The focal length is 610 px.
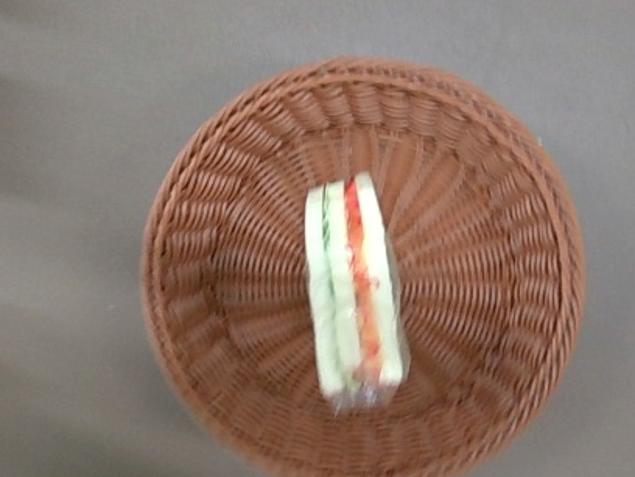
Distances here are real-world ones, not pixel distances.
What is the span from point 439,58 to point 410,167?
78 millimetres

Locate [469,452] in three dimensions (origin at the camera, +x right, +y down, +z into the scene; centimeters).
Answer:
(10.5, 14.8, 40.1)

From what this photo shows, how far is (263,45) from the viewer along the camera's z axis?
442mm

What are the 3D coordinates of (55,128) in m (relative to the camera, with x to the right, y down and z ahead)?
(-0.191, -0.079, 0.464)

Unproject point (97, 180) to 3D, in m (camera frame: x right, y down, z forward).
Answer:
(-0.163, -0.042, 0.465)

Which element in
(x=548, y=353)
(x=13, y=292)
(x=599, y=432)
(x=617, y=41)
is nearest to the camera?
(x=548, y=353)

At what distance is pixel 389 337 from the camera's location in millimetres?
337

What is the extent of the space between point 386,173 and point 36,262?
0.904ft

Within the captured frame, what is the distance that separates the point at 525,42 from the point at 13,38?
1.190 feet

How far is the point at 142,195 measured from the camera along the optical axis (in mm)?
462

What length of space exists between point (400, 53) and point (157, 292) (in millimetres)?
234

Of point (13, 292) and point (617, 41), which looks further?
point (13, 292)

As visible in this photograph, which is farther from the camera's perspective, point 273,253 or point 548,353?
point 273,253

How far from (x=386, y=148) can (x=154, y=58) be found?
178 millimetres

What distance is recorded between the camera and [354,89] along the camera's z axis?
397mm

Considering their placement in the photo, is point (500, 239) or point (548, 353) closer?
point (548, 353)

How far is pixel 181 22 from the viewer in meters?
0.447

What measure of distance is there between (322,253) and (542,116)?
18.8cm

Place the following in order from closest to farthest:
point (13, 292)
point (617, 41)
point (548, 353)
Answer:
point (548, 353), point (617, 41), point (13, 292)

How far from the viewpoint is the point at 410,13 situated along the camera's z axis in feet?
1.407

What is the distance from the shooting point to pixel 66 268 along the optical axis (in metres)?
0.474

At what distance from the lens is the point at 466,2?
0.425 meters

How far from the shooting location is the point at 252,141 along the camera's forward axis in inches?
16.36
